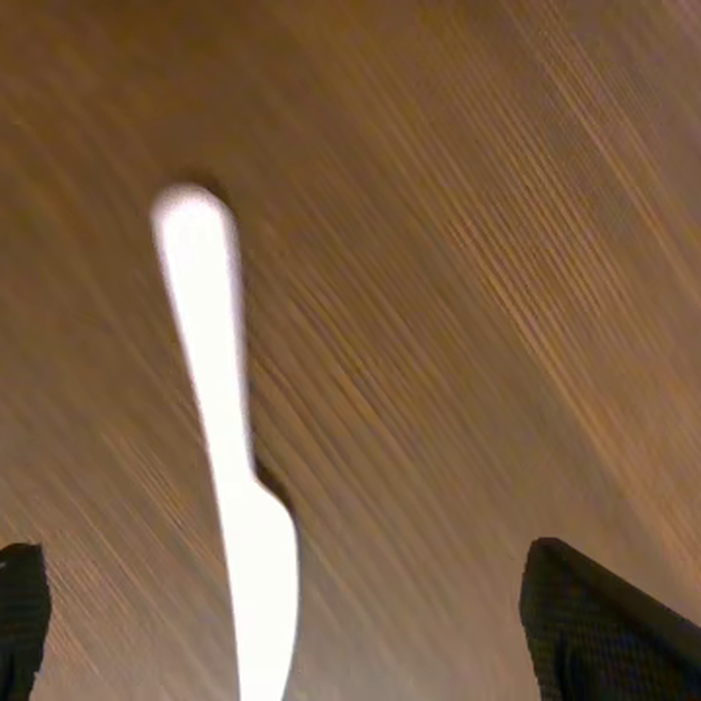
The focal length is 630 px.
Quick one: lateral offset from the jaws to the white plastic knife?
Probably 0.031 m left.

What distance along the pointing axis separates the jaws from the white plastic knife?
That'd be 0.137 m.

